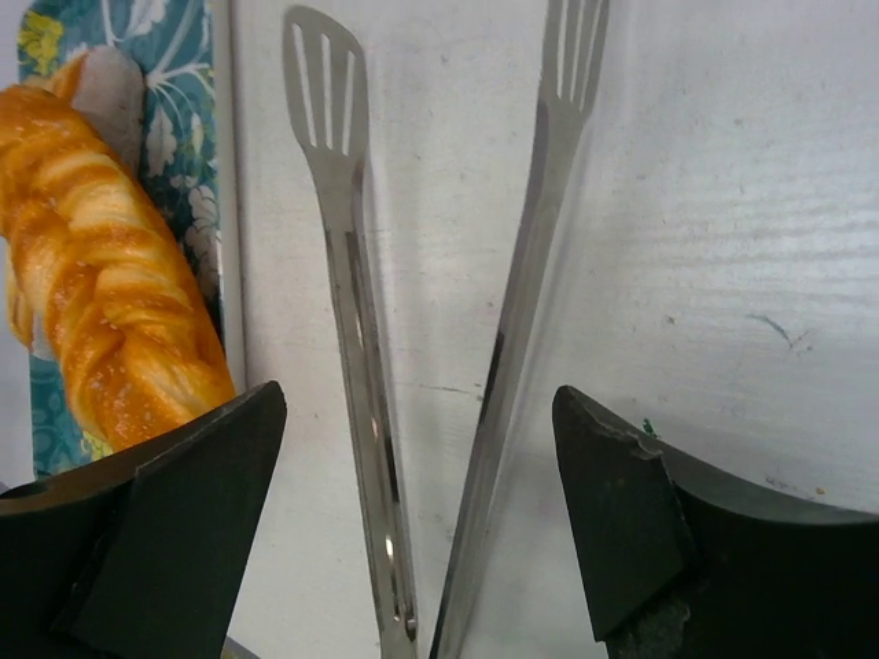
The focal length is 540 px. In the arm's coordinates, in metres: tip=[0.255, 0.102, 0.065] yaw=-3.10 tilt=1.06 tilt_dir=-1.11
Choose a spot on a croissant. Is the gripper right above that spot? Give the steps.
Croissant: at (99, 264)
Going straight down, the gripper lands at: (509, 388)
Gap right in the image ≈ -0.190 m
Gap up in the image ≈ 0.053 m
Image right, in the arm's axes = (cos(yaw), sin(yaw)) = (cos(-3.10), sin(-3.10)) = (-0.999, -0.042)
Image up, in the arm's axes = (-sin(yaw), cos(yaw)) = (0.042, -0.999)
Move = gap right × image right + gap up × image up = -0.190 × (-0.999, -0.042) + 0.053 × (0.042, -0.999) = (0.192, -0.045) m
New position = tip + move = (0.255, 0.102) + (0.192, -0.045) = (0.447, 0.057) m
Length of the move = √(0.192² + (-0.045)²) = 0.197 m
Lined up (within 0.02 m)? 0.197 ≥ 0.02, so no
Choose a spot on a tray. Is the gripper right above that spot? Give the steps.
Tray: at (166, 35)
Going straight down, the gripper lands at: (509, 388)
Gap right in the image ≈ -0.225 m
Gap up in the image ≈ 0.202 m
Image right, in the arm's axes = (cos(yaw), sin(yaw)) = (cos(-3.10), sin(-3.10)) = (-0.999, -0.042)
Image up, in the arm's axes = (-sin(yaw), cos(yaw)) = (0.042, -0.999)
Move = gap right × image right + gap up × image up = -0.225 × (-0.999, -0.042) + 0.202 × (0.042, -0.999) = (0.233, -0.192) m
New position = tip + move = (0.255, 0.102) + (0.233, -0.192) = (0.488, -0.090) m
Length of the move = √(0.233² + (-0.192)²) = 0.302 m
Lined up (within 0.02 m)? 0.302 ≥ 0.02, so no
